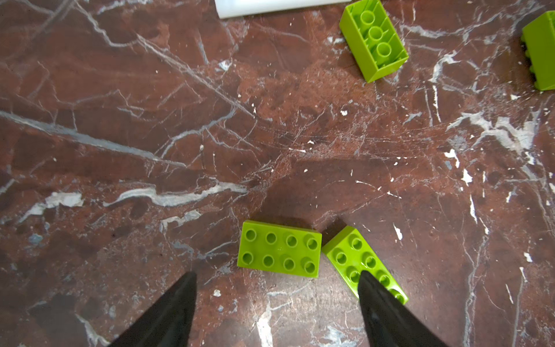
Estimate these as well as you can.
In the frame, which way do you look from the lime brick at (368, 31) to find the green lego at (276, 248): down or up?
Down.

To get to the lime brick at (368, 31), must the green lego at (276, 248) move right or left in the picture?
Right.

